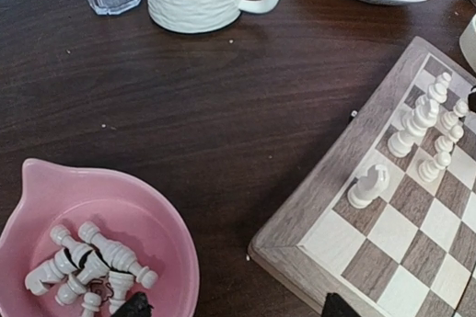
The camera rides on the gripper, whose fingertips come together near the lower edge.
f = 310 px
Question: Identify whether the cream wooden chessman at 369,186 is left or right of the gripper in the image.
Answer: right

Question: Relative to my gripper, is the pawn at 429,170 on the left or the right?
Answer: right

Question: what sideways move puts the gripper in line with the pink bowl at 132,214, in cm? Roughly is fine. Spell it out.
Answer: seven centimetres left

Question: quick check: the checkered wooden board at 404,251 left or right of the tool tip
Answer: right

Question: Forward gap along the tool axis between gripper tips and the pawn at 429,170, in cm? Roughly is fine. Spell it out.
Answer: eleven centimetres

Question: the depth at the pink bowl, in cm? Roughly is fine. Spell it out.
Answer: nineteen centimetres

